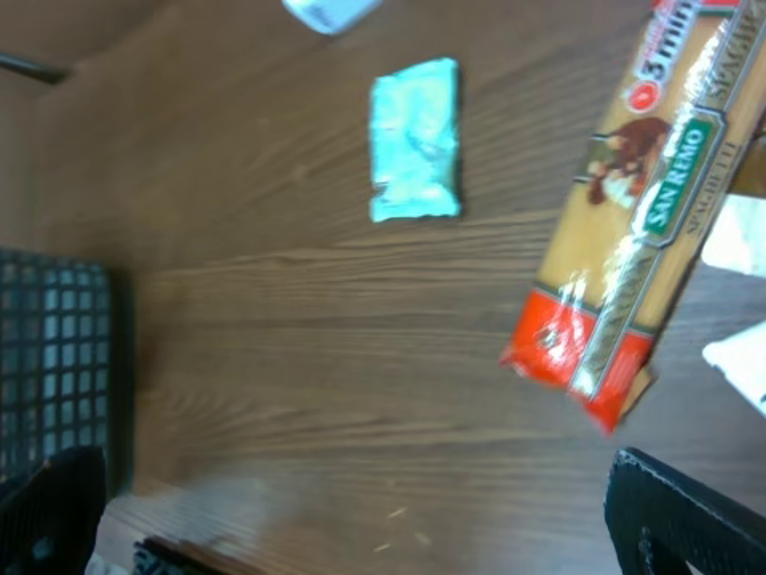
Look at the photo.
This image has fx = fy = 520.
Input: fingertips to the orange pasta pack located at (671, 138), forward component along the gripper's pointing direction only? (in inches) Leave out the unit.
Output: 9.5
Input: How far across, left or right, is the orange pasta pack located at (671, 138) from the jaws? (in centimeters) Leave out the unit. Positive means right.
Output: +18.6
